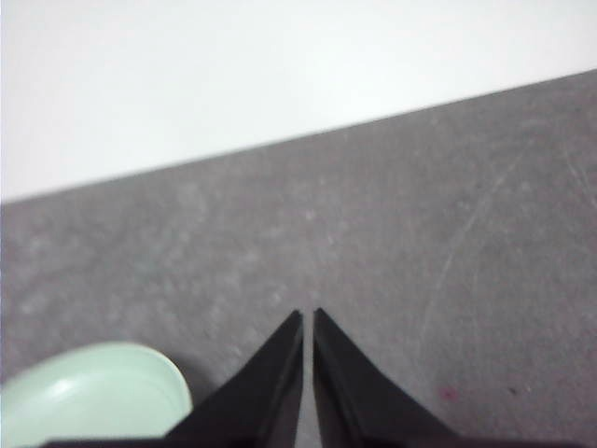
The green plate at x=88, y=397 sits 27.7 cm from the gripper's fingertips.
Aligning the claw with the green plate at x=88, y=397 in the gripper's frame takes 16.6 cm to the left and 16.7 cm down.
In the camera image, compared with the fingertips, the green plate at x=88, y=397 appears lower.
